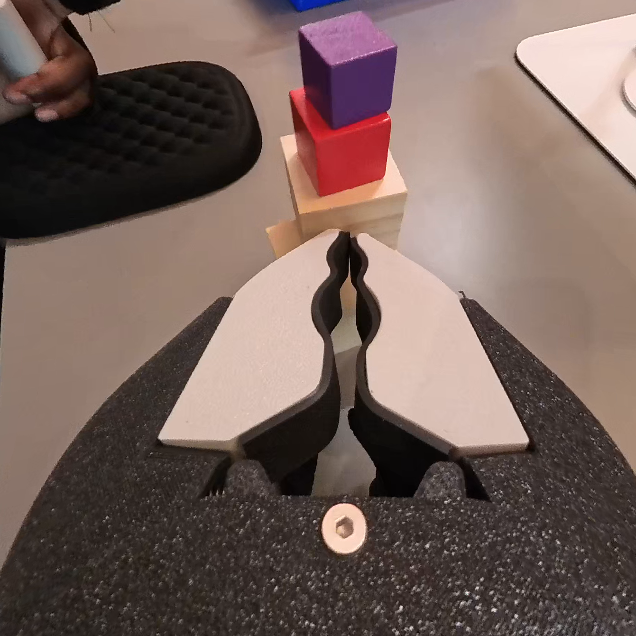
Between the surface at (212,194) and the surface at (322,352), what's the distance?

I get 19.7 centimeters.

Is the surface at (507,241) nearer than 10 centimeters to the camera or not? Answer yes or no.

no

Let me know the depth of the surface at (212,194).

Roughly 24.4 centimeters.

